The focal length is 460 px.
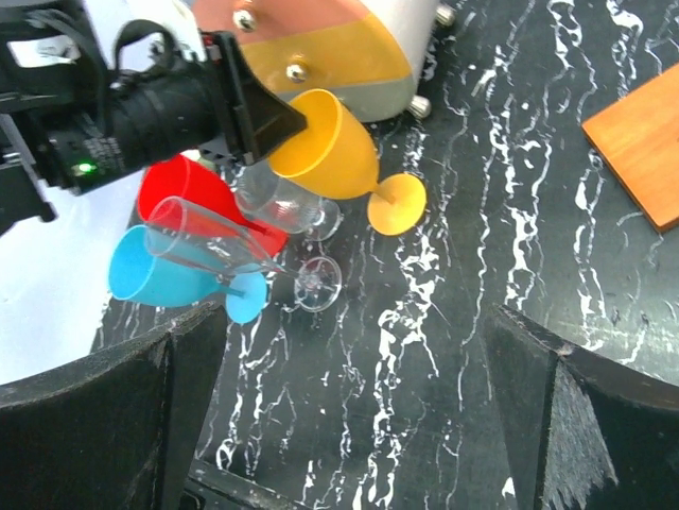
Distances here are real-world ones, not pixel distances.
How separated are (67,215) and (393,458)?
2.245ft

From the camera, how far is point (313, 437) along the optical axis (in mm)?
501

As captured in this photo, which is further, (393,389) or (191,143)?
(393,389)

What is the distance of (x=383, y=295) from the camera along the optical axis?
0.501 metres

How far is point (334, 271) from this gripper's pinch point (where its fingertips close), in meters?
0.401

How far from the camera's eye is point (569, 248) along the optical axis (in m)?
0.400

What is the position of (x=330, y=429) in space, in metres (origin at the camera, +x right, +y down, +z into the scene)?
(-0.009, 0.187, 0.492)

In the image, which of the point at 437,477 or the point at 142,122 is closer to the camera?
the point at 142,122

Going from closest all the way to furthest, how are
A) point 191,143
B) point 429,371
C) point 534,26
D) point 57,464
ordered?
1. point 57,464
2. point 191,143
3. point 429,371
4. point 534,26

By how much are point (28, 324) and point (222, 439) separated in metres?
0.423

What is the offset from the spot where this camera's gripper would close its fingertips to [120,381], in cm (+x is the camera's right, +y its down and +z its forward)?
(-4.6, 0.5, -5.9)

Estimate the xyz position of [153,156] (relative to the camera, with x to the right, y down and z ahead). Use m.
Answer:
(-0.129, -0.068, 0.331)

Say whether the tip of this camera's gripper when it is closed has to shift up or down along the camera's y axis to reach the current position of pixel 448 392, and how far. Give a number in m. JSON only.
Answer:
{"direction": "down", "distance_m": 0.111}

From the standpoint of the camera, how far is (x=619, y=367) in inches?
3.37

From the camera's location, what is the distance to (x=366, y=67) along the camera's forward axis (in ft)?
1.459

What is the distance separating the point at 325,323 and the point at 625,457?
478 millimetres

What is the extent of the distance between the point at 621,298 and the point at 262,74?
1.398 ft

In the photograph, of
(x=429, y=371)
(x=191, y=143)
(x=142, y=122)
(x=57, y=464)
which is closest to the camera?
(x=57, y=464)

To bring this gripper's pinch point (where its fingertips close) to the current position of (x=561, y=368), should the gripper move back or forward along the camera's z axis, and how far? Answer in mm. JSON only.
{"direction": "back", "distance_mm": 62}

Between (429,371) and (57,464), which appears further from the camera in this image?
(429,371)

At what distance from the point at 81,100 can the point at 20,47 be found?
0.121ft

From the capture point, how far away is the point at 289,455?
513mm

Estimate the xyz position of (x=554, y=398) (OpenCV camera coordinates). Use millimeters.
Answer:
(44, 29, 90)

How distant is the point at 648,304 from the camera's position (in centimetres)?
35.1

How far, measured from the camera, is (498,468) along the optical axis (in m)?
0.383

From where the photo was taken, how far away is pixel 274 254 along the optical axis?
0.616 m

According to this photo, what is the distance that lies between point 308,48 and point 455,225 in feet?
0.746
